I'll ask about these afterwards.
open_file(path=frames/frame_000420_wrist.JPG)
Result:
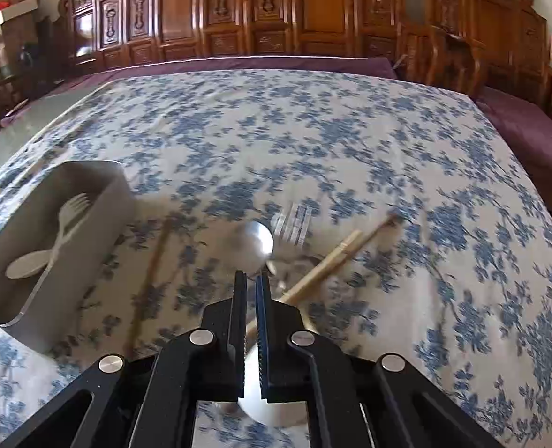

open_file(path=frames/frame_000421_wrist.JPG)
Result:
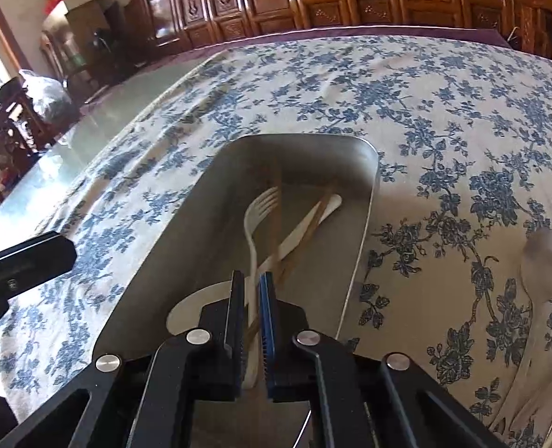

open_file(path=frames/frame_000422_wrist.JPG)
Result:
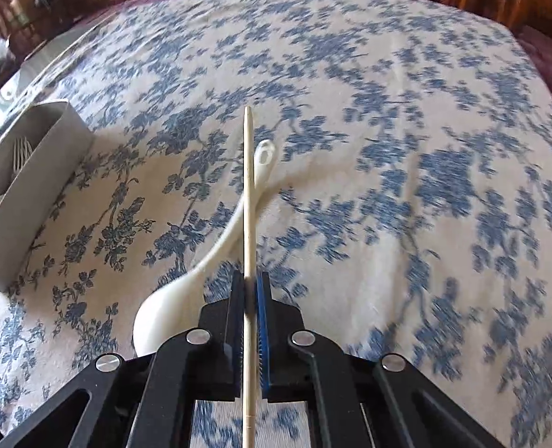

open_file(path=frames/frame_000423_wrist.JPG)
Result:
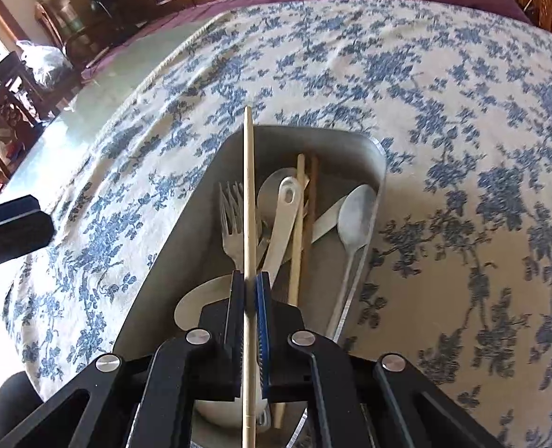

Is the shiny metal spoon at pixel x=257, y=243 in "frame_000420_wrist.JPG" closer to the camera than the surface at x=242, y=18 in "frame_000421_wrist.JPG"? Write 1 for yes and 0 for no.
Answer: 1
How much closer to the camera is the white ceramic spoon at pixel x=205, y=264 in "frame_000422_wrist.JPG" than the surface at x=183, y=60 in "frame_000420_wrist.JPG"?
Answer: 0.993 metres.
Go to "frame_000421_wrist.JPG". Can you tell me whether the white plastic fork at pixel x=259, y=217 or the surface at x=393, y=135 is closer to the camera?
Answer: The white plastic fork at pixel x=259, y=217.
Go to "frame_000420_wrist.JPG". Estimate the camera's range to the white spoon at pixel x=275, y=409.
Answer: 0.156 metres.
